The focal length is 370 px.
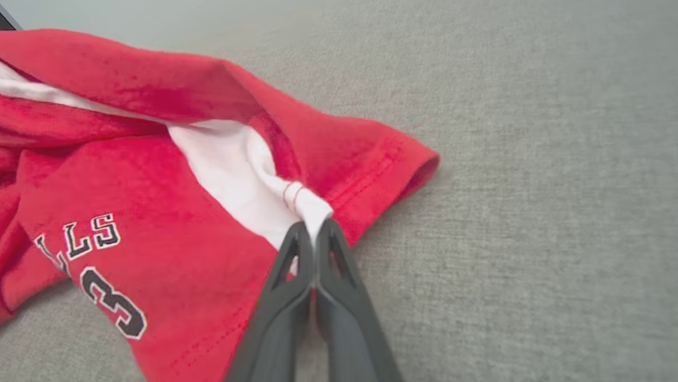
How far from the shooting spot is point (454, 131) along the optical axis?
151mm

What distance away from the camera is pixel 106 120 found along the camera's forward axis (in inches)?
7.11

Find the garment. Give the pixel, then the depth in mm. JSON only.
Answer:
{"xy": [126, 198], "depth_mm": 154}

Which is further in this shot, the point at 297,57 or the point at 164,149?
the point at 297,57

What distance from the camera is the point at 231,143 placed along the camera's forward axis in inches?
6.27

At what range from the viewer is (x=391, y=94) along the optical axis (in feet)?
0.604

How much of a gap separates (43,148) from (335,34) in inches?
7.68

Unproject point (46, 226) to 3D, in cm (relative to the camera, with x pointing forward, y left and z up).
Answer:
(14.8, 12.6, -1.5)

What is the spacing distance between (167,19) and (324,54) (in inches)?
24.51

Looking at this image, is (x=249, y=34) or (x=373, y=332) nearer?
(x=373, y=332)

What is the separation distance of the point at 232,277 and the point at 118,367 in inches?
2.40

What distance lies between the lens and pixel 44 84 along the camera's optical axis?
0.593ft

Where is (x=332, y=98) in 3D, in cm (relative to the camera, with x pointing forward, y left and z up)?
(20.0, 0.5, 5.0)

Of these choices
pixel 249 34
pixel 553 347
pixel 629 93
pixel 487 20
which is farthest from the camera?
pixel 249 34

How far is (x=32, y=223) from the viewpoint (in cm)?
15.1

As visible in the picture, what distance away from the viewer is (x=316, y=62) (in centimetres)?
24.2

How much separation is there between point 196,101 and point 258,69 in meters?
0.115

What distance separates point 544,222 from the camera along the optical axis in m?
0.113
